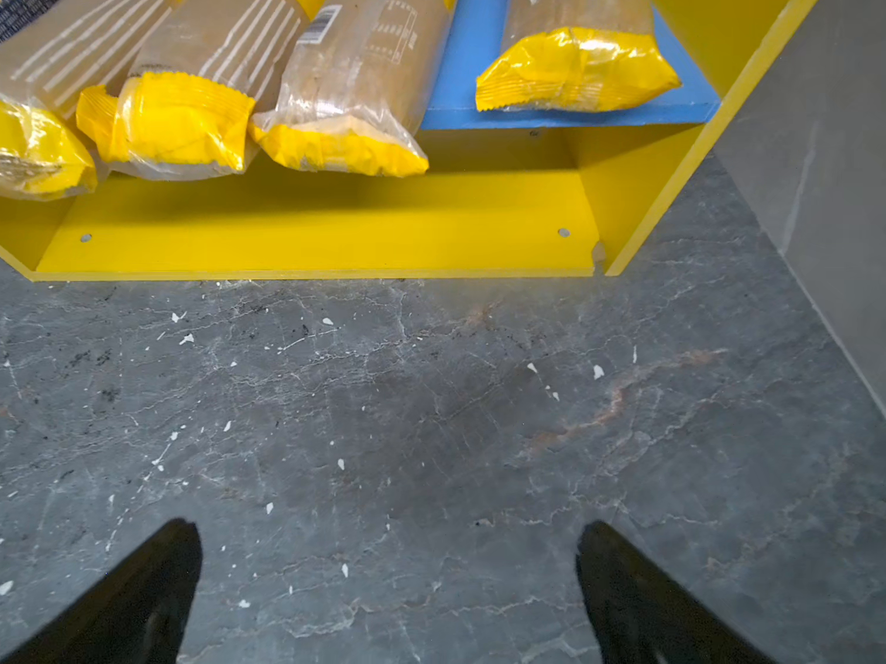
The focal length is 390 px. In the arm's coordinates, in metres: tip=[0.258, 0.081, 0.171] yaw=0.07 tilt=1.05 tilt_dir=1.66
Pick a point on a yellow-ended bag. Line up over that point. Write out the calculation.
Yellow-ended bag: at (583, 60)
Spot straight below the gripper: (394, 567)
Offset right in the image ≈ 0.092 m
Offset up in the image ≈ 0.181 m
Image right, in the arm's axes = (cos(yaw), sin(yaw)) = (cos(0.07), sin(0.07)) = (0.998, 0.070)
Image up, in the arm's axes = (-sin(yaw), cos(yaw)) = (-0.070, 0.998)
Move = offset right × image right + offset up × image up = 0.092 × (0.998, 0.070) + 0.181 × (-0.070, 0.998) = (0.079, 0.187) m
Target = tip + move = (0.258, 0.081) + (0.079, 0.187) = (0.337, 0.268) m
Distance to move = √(0.079² + 0.187²) = 0.203 m
Lined up already (within 0.02 m)? 0.203 ≥ 0.02, so no
